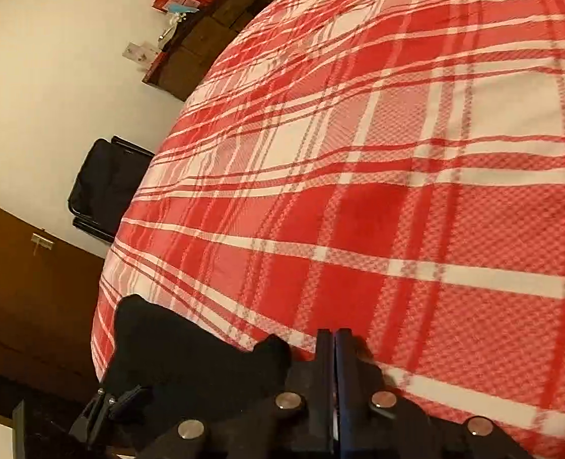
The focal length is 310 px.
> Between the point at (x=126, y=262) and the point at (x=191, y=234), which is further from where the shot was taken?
The point at (x=126, y=262)
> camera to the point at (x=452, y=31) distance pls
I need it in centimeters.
Around 13.9 cm
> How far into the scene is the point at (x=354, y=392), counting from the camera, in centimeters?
Around 7.9 cm
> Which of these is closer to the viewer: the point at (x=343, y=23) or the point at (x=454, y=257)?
The point at (x=454, y=257)
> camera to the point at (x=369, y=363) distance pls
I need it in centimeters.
Around 9.5 cm
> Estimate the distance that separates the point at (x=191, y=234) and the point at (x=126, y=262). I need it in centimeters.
Around 18.0 cm
